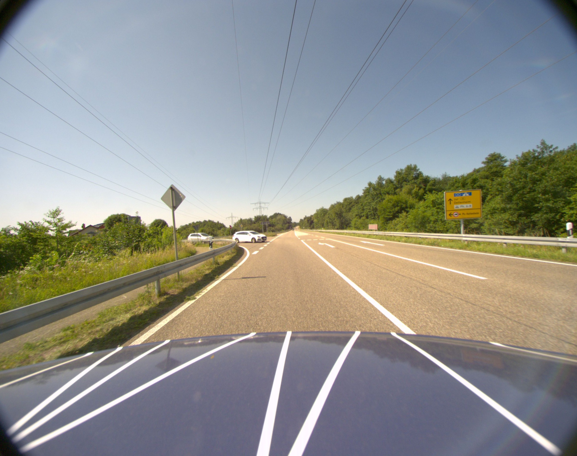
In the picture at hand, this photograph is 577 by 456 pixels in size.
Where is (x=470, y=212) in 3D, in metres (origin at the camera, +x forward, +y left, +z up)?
(13.47, -12.04, 1.17)

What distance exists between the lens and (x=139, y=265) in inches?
356

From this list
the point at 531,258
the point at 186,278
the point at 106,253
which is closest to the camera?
the point at 186,278

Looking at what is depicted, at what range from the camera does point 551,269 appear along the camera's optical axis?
647 cm

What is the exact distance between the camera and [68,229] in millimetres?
14978

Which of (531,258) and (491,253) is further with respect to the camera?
(491,253)

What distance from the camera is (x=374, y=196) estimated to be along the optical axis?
180 ft

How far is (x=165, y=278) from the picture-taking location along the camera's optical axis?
5.01 meters

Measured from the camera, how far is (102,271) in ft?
24.2

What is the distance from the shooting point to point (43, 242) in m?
14.6

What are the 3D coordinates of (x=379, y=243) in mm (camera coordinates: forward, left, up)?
(17771, -7912, -1113)

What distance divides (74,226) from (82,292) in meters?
13.7

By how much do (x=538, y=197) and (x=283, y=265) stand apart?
70.6 feet

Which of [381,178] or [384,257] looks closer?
[384,257]

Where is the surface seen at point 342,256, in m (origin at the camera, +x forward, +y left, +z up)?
(11.14, -2.88, -1.42)

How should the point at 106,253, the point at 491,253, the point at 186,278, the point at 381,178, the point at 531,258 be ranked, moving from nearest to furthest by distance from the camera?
the point at 186,278
the point at 531,258
the point at 491,253
the point at 106,253
the point at 381,178

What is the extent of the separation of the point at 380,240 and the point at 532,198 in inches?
460

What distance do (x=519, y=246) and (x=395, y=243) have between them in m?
7.83

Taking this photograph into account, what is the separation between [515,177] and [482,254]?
46.1 ft

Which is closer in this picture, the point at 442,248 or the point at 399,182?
the point at 442,248

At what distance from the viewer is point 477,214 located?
44.1 ft

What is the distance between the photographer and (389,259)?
31.4ft

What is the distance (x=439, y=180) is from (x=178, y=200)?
229 ft
